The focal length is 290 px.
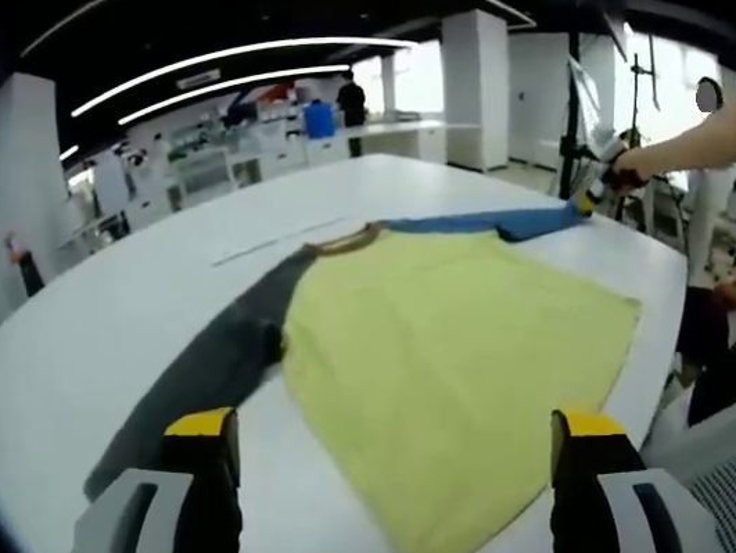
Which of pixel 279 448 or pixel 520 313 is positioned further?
pixel 520 313

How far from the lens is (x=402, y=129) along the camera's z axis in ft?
8.865

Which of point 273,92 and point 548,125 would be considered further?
point 273,92

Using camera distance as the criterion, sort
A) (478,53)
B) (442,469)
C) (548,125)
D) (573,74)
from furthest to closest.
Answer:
(548,125) → (478,53) → (573,74) → (442,469)

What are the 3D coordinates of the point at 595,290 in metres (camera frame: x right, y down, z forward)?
(0.290, 0.015, 0.295)

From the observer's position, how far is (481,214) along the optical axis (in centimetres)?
51.6

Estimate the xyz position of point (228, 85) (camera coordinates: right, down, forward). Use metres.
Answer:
(-3.009, -3.996, 4.688)

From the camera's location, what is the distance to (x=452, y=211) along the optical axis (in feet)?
1.813

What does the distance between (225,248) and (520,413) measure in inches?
21.26

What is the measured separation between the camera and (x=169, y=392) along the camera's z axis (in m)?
0.235

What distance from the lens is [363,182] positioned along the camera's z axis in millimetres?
803

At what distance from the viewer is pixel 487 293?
1.042ft

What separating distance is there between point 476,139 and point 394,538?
14.227ft

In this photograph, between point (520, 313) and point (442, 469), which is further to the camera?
point (520, 313)

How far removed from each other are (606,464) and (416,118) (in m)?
4.878

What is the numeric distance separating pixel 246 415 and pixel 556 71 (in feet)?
17.399

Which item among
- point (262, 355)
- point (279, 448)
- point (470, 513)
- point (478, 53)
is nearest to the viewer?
point (470, 513)

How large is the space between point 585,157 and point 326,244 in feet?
2.424

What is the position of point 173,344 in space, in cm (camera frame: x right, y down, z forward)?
(-24.3, 8.0, 30.1)

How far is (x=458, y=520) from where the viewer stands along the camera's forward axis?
128 mm

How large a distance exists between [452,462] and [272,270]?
0.343 metres

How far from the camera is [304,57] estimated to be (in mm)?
5119

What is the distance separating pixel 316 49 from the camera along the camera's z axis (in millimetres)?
4800
